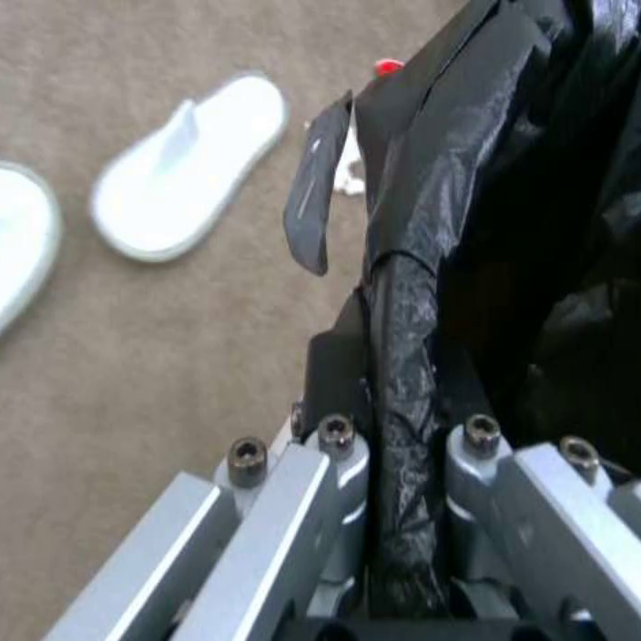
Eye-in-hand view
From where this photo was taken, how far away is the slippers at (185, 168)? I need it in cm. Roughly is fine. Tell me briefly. The depth of the slippers at (185, 168) is 46 cm.
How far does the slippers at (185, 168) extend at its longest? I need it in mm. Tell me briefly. The span of the slippers at (185, 168) along its longest direction is 261 mm.
